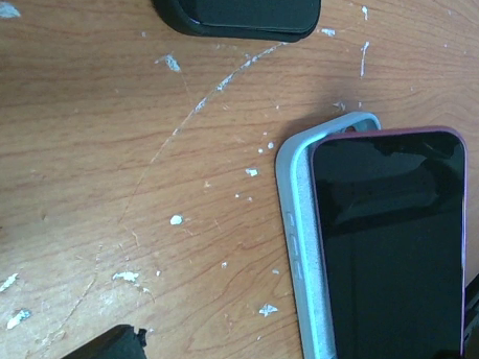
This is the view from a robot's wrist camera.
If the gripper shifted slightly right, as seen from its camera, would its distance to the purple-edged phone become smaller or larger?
smaller
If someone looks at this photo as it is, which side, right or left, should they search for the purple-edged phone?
right
